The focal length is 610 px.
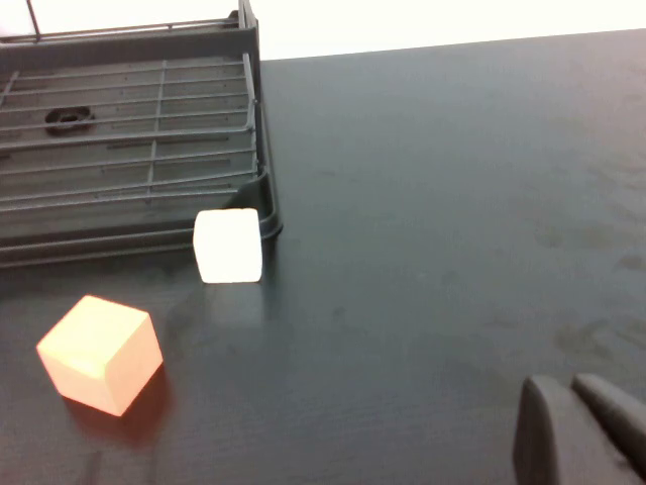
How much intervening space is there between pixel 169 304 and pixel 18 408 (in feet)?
0.312

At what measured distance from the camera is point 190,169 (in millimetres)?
468

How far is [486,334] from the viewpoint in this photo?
34.5 centimetres

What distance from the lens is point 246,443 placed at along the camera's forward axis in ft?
0.965

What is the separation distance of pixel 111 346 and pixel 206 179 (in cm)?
18.7

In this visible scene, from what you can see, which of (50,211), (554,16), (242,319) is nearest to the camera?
(242,319)

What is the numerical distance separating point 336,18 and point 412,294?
399 millimetres

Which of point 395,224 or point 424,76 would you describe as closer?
point 395,224

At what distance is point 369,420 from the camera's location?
303mm

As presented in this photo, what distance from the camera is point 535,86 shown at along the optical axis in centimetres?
57.6

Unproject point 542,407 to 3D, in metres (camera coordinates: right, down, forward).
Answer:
(0.037, 0.025, 0.103)

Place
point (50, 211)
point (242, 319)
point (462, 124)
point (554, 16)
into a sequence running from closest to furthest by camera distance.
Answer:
point (242, 319), point (50, 211), point (462, 124), point (554, 16)

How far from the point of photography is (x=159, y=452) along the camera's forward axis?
29.1 cm

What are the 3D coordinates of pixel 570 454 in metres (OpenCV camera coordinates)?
(0.036, 0.028, 0.088)

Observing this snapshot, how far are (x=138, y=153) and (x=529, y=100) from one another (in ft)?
1.127

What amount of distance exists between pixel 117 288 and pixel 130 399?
0.087 m

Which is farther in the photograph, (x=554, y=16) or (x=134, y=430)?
(x=554, y=16)

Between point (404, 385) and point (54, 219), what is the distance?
0.849 feet

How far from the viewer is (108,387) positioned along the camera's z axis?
0.967 ft

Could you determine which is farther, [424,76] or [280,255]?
[424,76]

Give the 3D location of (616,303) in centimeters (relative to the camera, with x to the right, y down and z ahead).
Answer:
(17.3, 2.7, 36.2)

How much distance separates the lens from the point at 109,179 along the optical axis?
0.455 metres

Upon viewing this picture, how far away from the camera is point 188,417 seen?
30.5cm
